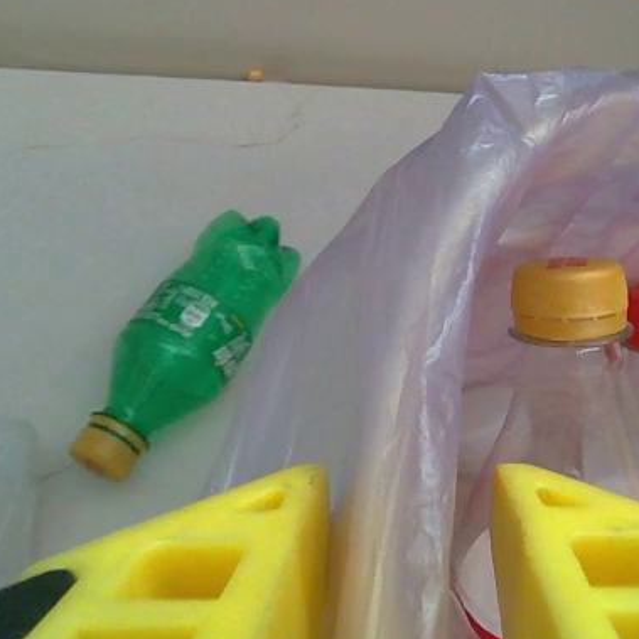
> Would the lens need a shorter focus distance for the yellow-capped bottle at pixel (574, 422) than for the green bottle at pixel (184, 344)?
Yes.
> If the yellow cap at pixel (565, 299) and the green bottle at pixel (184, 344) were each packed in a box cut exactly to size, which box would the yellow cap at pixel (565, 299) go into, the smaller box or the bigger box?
The smaller box.
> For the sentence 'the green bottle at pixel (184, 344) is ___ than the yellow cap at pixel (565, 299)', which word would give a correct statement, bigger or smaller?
Bigger.
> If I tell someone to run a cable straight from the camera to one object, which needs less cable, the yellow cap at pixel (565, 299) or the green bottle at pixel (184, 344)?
The yellow cap.
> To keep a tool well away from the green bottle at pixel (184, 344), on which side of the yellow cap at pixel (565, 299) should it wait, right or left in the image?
Right.
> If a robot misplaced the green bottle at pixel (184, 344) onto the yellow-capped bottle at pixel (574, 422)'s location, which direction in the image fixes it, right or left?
Left.
